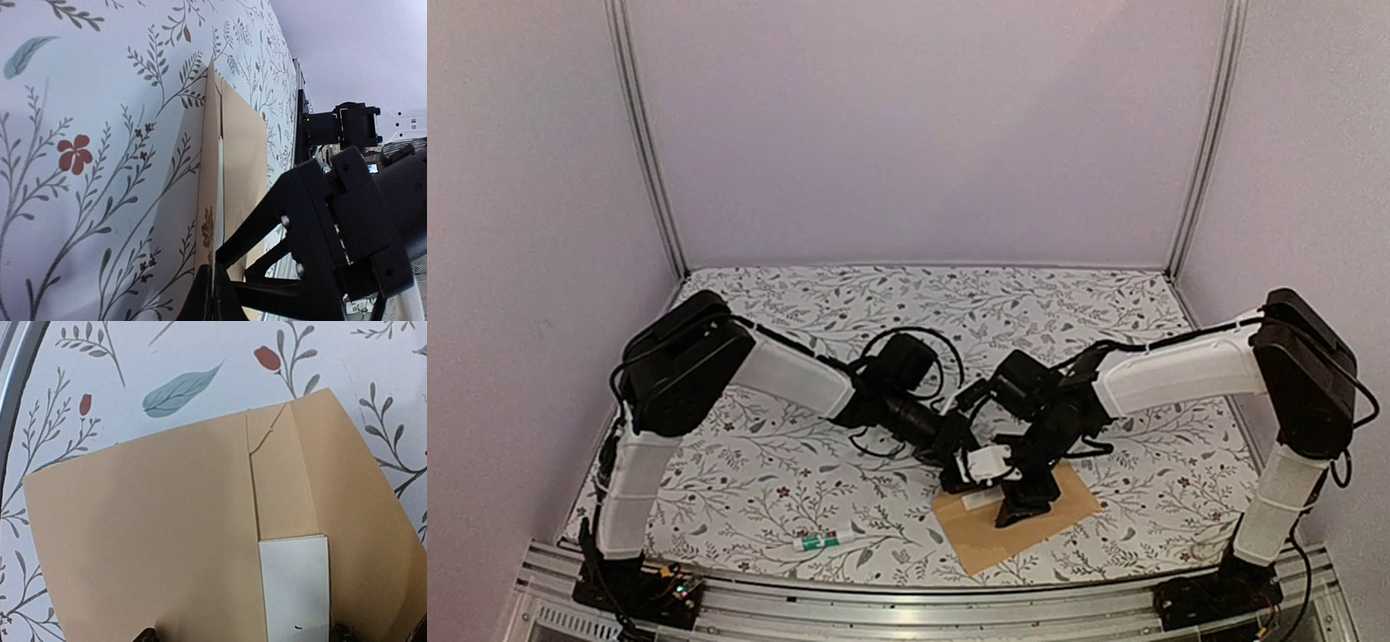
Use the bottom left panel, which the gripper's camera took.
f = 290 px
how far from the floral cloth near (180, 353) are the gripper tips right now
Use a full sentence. The gap from the gripper tips to the floral cloth near (180, 353) is around 4.2 in.
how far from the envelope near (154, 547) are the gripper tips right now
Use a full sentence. The gap from the gripper tips to the envelope near (154, 547) is around 1.8 in.
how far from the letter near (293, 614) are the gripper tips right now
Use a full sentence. The gap from the gripper tips to the letter near (293, 614) is around 0.8 in.
